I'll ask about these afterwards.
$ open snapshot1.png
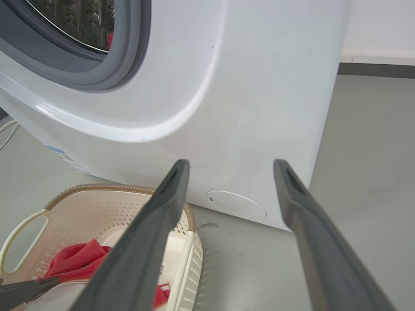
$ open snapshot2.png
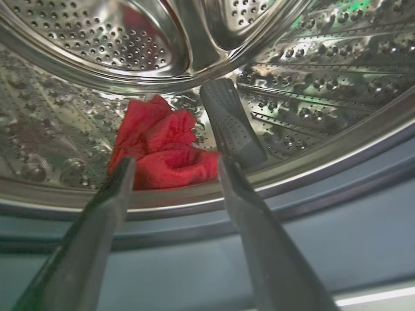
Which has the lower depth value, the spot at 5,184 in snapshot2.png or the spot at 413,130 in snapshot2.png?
That's the spot at 5,184 in snapshot2.png.
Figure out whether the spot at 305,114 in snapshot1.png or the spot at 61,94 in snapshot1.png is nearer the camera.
The spot at 305,114 in snapshot1.png sits closer.
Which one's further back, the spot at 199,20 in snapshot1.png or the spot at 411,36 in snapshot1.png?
The spot at 411,36 in snapshot1.png, it's more distant.
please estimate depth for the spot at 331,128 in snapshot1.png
That's 21.8 in.
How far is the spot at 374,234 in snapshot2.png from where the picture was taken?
Looks like 6.3 in.
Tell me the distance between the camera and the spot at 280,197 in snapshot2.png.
The depth is 8.0 in.
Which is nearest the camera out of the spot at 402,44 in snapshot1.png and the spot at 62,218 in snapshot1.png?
The spot at 62,218 in snapshot1.png is nearer the lens.
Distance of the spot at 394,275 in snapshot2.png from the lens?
It's roughly 5.7 in from the lens.
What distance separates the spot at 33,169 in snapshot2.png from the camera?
About 5.6 in.
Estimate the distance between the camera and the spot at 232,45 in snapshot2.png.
Maybe 15.9 in.
